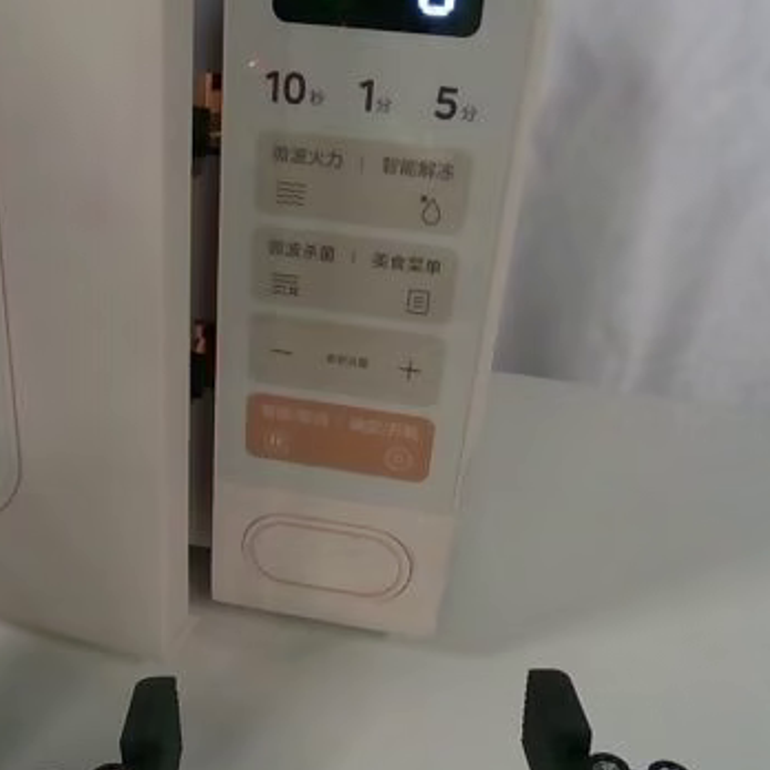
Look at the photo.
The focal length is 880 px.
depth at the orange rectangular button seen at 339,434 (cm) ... 27.2
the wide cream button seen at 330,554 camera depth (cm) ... 29.3
